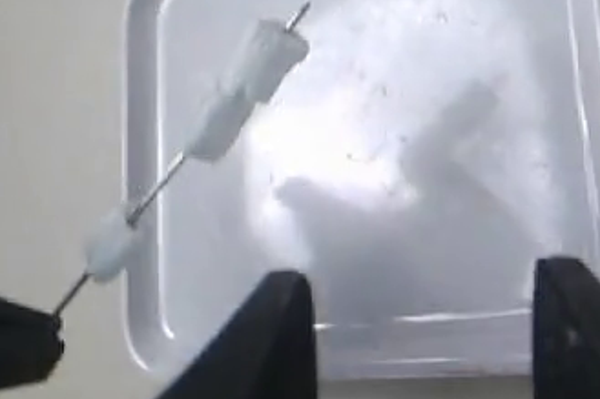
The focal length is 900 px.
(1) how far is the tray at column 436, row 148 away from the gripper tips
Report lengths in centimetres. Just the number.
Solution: 20.9
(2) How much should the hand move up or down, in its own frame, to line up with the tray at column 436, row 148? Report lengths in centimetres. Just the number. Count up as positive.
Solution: -6.1
